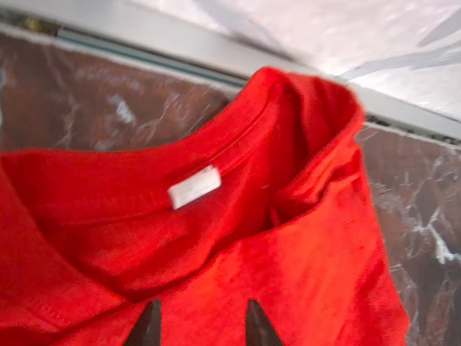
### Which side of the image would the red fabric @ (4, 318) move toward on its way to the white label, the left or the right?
right

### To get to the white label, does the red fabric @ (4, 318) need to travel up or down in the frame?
up

